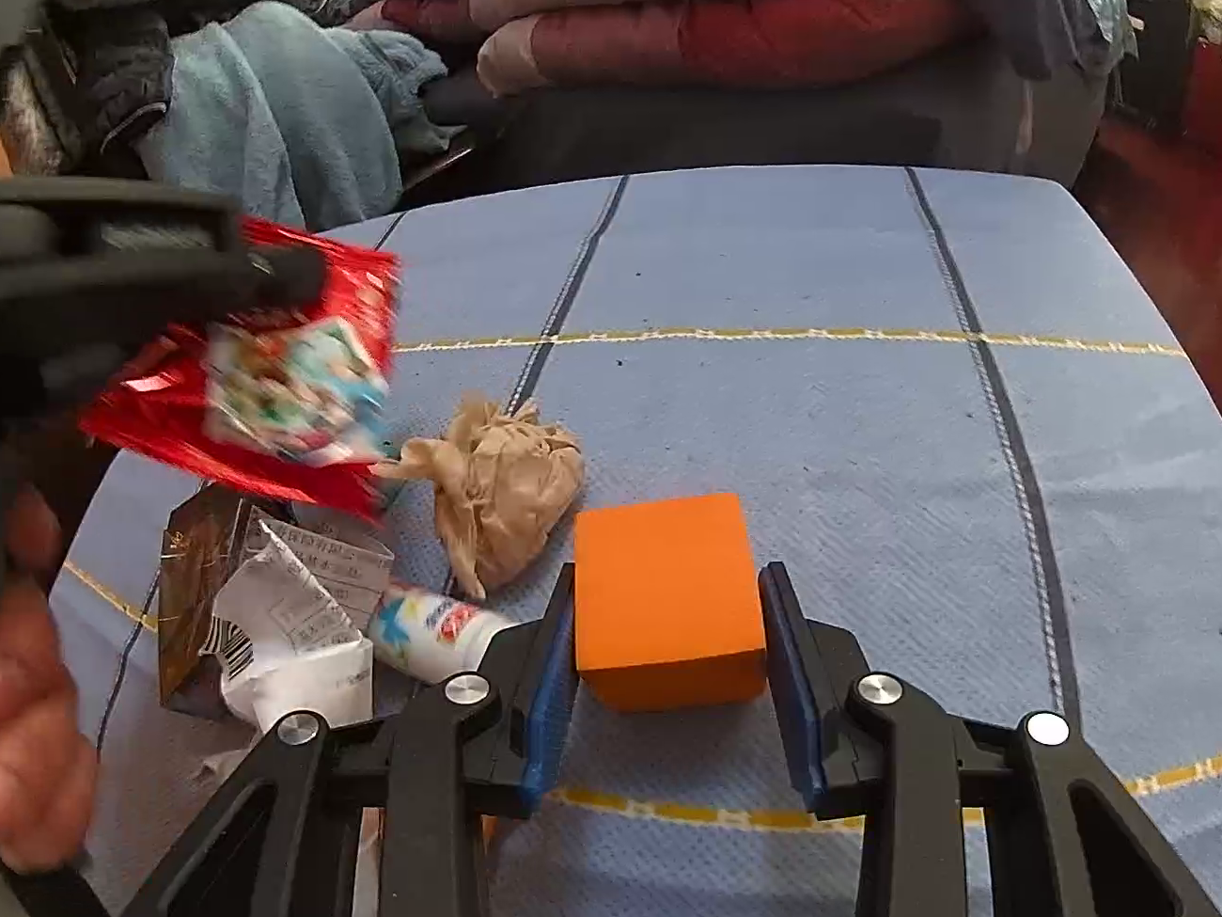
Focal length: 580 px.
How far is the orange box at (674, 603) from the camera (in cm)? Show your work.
Actual span ≈ 3.4 cm
Edge pixels: (575, 615), (757, 594)
Span in the image = √((757 - 575)² + (615 - 594)²) = 183 px
Distance = focal length · actual span / span in the image = 580 · 3.4 / 183 = 10.8 cm
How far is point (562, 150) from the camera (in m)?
0.596
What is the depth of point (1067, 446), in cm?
15.0
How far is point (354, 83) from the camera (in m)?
0.481
